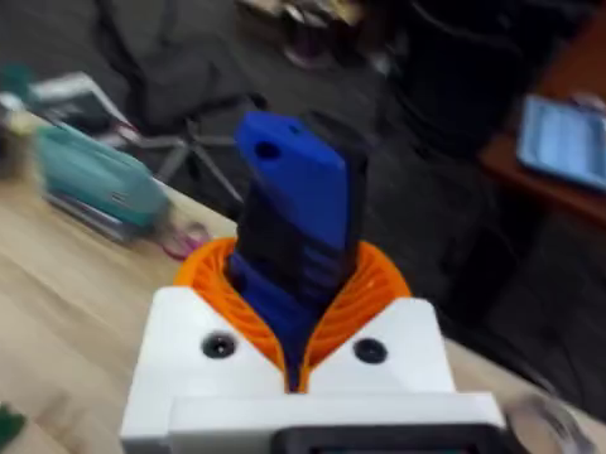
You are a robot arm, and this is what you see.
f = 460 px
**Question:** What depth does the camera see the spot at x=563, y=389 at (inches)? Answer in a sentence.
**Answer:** From where the picture was taken, the spot at x=563, y=389 is about 62.4in away.

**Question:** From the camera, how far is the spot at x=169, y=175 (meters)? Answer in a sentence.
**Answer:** The distance from the camera to the spot at x=169, y=175 is 2.037m.

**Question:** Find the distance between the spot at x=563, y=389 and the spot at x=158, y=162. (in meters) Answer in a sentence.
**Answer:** The estimated distance from the spot at x=158, y=162 to the spot at x=563, y=389 is 1.830m.

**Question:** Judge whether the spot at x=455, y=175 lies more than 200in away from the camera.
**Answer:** no

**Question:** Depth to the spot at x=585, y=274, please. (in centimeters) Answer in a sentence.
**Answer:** The estimated depth of the spot at x=585, y=274 from the camera is 194.6cm.

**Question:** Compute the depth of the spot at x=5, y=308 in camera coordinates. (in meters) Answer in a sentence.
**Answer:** Measured from the camera, the spot at x=5, y=308 is 0.646m away.

